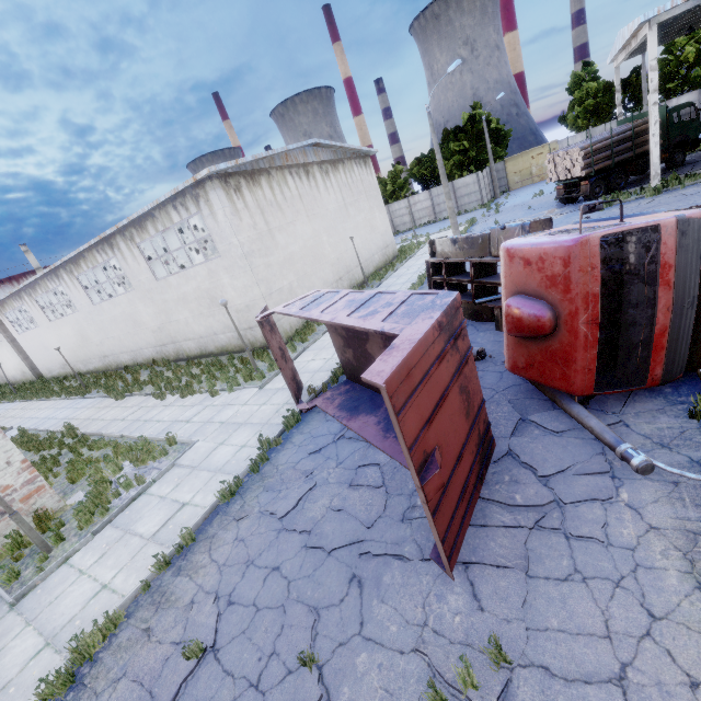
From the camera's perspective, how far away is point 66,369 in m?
31.2

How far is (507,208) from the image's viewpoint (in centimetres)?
3262

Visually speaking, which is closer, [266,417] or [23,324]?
[266,417]

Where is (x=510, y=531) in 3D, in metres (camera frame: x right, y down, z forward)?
(2.29, 2.59, 5.01)

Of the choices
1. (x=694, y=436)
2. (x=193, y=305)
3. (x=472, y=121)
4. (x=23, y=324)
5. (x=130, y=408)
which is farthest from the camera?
(x=472, y=121)

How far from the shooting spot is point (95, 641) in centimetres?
559

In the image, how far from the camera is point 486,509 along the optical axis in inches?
215

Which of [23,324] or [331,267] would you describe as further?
[23,324]

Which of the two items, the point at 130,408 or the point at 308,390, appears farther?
the point at 130,408

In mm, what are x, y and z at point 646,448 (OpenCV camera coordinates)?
(4653, 1539, 5504)

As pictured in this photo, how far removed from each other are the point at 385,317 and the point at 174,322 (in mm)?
18284

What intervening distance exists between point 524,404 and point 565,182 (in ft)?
74.2

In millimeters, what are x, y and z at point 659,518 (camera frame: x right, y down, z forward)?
(4004, 2175, 4535)

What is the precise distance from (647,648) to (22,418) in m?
31.2

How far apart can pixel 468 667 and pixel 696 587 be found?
8.61 feet

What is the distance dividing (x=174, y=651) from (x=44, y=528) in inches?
273

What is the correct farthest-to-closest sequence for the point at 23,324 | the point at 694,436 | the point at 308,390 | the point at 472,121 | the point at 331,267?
the point at 472,121
the point at 23,324
the point at 331,267
the point at 308,390
the point at 694,436

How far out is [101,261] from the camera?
814 inches

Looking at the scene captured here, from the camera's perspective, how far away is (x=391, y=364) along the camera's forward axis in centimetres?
396

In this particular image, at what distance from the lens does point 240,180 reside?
1575cm

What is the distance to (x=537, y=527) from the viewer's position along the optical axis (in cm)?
498

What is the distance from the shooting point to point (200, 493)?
28.0 feet

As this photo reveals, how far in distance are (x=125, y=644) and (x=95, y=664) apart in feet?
1.36
